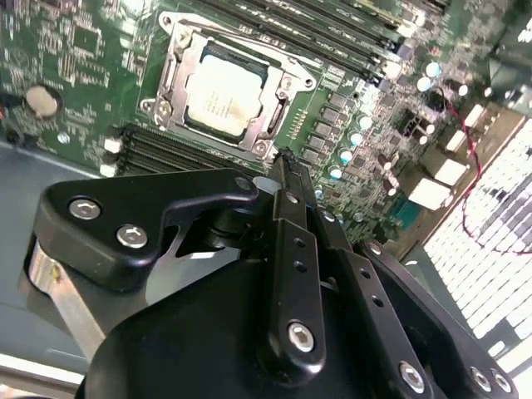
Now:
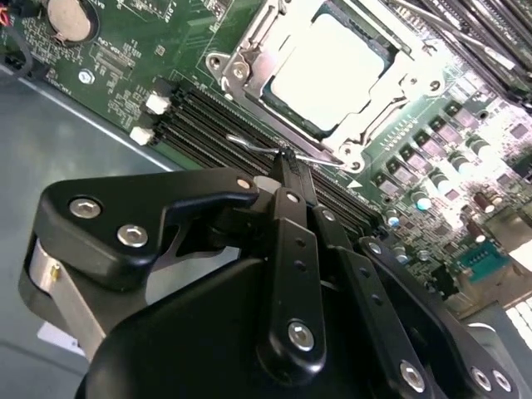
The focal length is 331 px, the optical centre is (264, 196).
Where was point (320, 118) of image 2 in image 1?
[231, 127]
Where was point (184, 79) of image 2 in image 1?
[129, 123]
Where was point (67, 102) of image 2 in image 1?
[55, 159]
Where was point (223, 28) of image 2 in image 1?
[145, 82]
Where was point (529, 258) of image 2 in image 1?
[426, 198]
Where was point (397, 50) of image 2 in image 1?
[267, 66]
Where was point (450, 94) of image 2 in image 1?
[324, 86]
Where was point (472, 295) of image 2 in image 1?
[404, 241]
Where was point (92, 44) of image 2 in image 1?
[62, 114]
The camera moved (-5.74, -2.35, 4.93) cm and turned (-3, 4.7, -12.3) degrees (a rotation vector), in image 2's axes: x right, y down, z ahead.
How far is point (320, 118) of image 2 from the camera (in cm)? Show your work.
Match in image 1: (231, 127)
Lens distortion: small
Without the rotation = (231, 127) rotated by (3, -4.7, 12.3) degrees = (221, 99)
Parallax in x = 221 − 320 = -99 px
Pixels from centre = 221 − 264 = -43 px
Depth = (focal length × move right − pixels from centre × move ahead) ÷ parallax = (331 × (-5.74) − (-43) × 4.93) ÷ (-99) = (-1899.94 − (-211.99)) ÷ (-99) = -1687.95 ÷ (-99) = 17.1 cm
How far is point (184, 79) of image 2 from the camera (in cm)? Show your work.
Match in image 1: (129, 123)
Lens distortion: small
Without the rotation = (129, 123) rotated by (3, -4.7, 12.3) degrees = (116, 70)
Parallax in x = 116 − 184 = -68 px
Pixels from centre = 116 − 264 = -148 px
Depth = (focal length × move right − pixels from centre × move ahead) ÷ parallax = (331 × (-5.74) − (-148) × 4.93) ÷ (-68) = (-1899.94 − (-729.64)) ÷ (-68) = -1170.3 ÷ (-68) = 17.2 cm
